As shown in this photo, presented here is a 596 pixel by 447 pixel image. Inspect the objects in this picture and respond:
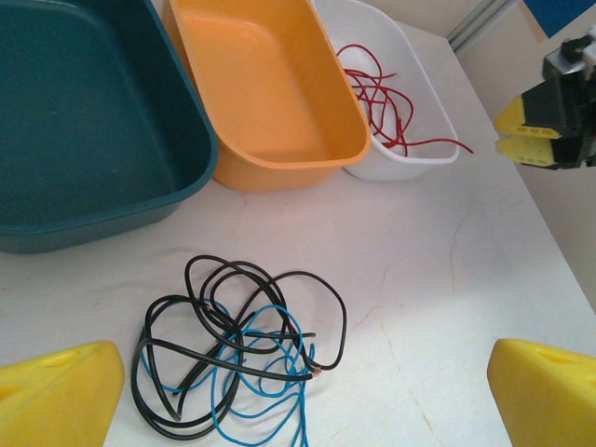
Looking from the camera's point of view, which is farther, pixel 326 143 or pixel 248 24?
pixel 248 24

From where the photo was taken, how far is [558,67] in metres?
0.40

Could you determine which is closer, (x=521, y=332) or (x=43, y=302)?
(x=43, y=302)

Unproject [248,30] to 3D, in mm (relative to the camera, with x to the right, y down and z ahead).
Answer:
(-59, -225, 425)

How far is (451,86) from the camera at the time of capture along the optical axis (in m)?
0.66

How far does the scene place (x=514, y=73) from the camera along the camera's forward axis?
27.68 inches

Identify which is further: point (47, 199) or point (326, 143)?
point (326, 143)

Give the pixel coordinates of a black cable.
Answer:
(344, 324)

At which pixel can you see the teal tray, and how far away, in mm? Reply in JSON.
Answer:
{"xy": [85, 112], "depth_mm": 288}

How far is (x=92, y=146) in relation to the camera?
0.919ft

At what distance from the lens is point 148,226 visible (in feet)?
0.92

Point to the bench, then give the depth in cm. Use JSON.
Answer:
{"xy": [447, 270], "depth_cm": 43.5}

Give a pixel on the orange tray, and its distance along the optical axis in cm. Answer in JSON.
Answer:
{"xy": [271, 84], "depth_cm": 40.8}

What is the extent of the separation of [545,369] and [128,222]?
9.00 inches

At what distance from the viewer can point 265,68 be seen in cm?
41.5

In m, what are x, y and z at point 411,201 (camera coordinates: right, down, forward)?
(0.140, -0.027, 0.455)

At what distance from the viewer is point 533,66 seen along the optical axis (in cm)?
67.7

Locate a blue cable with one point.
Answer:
(303, 424)

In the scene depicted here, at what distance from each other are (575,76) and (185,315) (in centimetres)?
42.7

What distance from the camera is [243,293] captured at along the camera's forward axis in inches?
11.61

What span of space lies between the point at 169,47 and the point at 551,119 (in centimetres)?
35.2

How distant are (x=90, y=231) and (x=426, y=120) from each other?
16.32 inches
